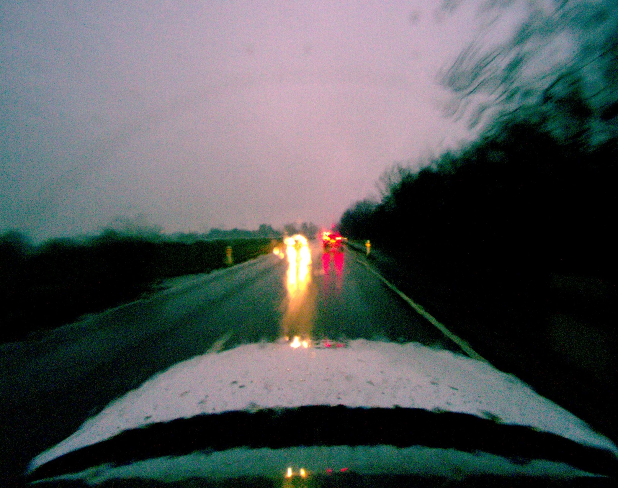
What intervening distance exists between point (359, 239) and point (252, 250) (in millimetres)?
11786

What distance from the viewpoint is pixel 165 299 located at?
777 centimetres

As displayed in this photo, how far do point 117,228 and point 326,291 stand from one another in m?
11.9

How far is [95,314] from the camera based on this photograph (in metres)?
6.78

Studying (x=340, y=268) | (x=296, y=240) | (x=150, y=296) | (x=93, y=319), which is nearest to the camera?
(x=93, y=319)

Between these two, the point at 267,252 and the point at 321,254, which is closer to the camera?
the point at 321,254

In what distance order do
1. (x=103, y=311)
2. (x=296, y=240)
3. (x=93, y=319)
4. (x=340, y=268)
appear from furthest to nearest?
(x=296, y=240) > (x=340, y=268) > (x=103, y=311) > (x=93, y=319)

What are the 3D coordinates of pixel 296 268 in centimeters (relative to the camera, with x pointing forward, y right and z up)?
(1350, -54, -110)

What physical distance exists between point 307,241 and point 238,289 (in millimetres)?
29157

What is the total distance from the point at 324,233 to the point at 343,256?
8.55 ft

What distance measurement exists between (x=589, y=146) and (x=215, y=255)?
1428 inches

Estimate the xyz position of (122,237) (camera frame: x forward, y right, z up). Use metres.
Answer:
(14.04, -8.78, 0.31)

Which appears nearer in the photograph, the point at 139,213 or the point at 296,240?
the point at 139,213

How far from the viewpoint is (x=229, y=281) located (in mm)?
17006

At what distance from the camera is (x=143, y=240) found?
1414 cm

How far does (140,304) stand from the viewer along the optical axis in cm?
769

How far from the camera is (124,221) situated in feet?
46.8

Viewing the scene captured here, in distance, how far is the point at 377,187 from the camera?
40.9m

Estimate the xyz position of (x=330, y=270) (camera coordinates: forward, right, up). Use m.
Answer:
(24.39, 1.94, -2.22)

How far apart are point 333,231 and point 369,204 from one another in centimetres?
1865

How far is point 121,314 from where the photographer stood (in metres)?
6.35

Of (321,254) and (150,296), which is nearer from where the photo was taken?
(150,296)

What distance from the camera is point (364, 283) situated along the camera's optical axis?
8.71 metres
